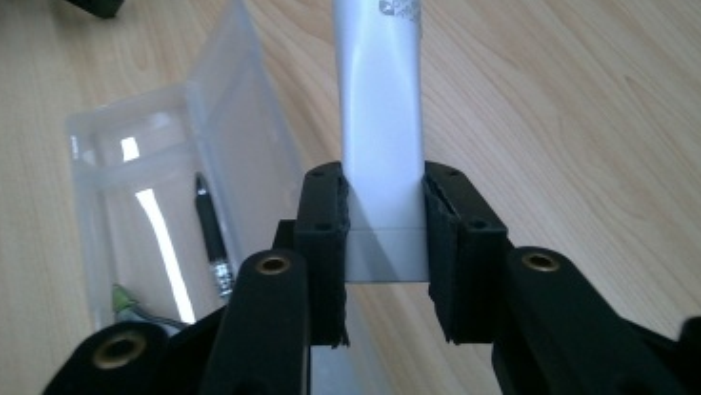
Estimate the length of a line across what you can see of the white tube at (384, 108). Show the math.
Actual size ~ 1.9 cm
Opposite edges: (341, 110), (419, 108)
Apparent size = sqrt((419 - 341)**2 + (110 - 108)**2) = 78 px
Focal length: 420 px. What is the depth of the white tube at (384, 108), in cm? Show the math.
Depth = focal length * actual size / apparent size = 420 * 1.9 / 78 = 10.2 cm
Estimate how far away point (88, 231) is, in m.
0.231
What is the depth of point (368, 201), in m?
0.096
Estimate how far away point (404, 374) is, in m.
0.203
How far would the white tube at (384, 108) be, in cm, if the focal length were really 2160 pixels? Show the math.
Depth = focal length * actual size / apparent size = 2160 * 1.9 / 78 = 52.6 cm
